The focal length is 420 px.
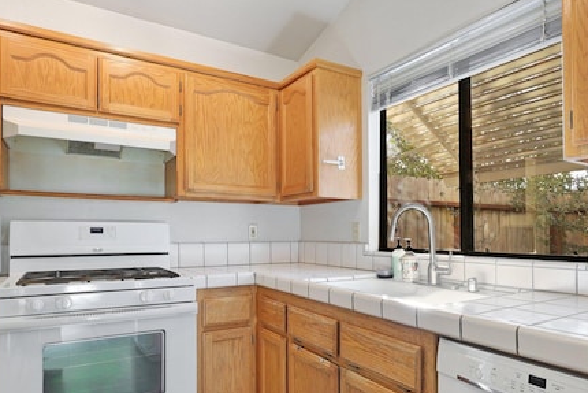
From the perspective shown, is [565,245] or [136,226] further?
[136,226]

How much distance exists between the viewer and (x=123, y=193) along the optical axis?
102 inches

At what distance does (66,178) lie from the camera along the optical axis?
8.05ft

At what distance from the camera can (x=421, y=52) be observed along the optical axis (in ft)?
6.92

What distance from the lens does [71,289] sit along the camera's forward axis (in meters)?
1.80

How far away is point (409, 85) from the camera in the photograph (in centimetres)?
222

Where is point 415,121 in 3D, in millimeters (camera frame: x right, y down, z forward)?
(671, -411, 2306)

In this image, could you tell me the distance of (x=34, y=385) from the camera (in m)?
1.72

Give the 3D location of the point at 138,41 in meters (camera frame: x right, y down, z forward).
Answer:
(-0.90, -0.91, 2.71)

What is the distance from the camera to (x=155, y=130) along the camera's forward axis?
2.40m

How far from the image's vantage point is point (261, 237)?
2967 millimetres

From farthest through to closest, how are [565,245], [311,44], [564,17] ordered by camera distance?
1. [311,44]
2. [565,245]
3. [564,17]

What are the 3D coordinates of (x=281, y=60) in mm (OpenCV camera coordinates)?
(-78, -962, 3153)

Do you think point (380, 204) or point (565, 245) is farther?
point (380, 204)

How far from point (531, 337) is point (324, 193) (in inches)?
62.8

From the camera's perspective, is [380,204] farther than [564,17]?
Yes

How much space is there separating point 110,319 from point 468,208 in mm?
1658

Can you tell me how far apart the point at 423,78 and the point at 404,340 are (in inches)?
55.5

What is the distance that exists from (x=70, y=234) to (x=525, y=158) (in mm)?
2282

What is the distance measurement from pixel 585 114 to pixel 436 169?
3.66ft

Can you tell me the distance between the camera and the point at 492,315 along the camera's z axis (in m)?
1.00

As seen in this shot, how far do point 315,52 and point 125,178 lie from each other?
58.5 inches

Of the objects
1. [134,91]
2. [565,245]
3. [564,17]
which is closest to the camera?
[564,17]
